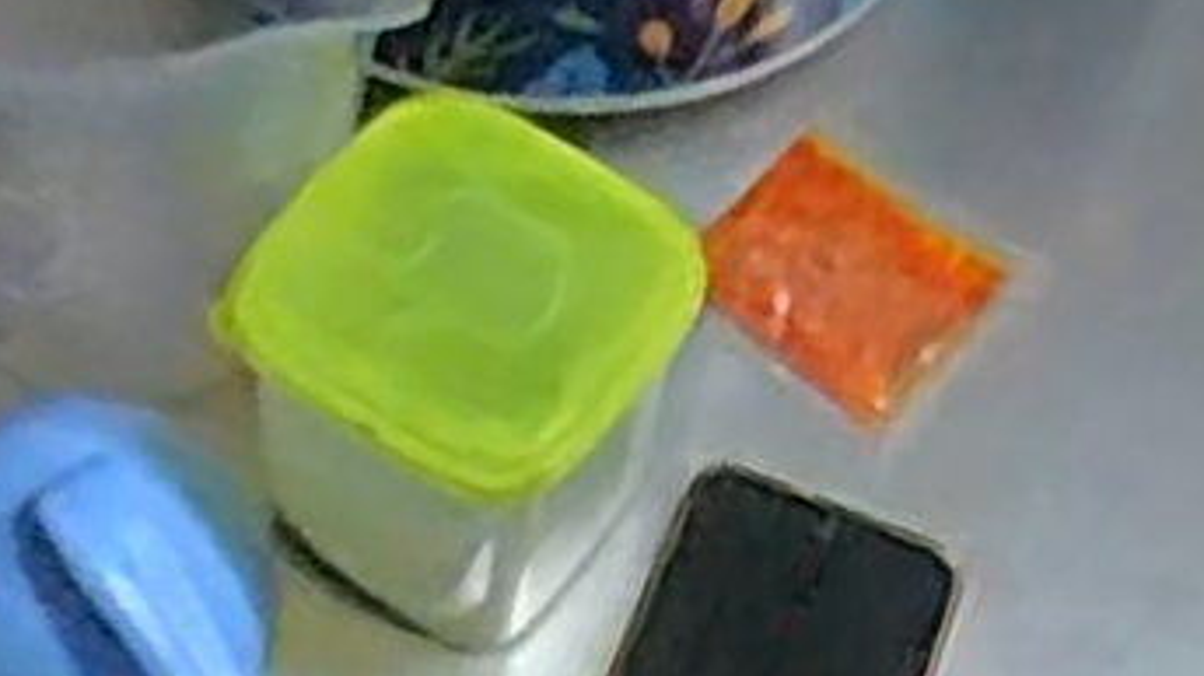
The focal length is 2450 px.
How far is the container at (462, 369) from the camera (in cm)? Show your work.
Endpoints: (574, 146), (324, 575)
Actual span ≈ 12.7 cm
Apparent span = √((574 − 324)² + (575 − 146)²) = 497 px
Distance from the camera = focal length × actual span / apparent span = 2450 × 12.7 / 497 = 62.6 cm
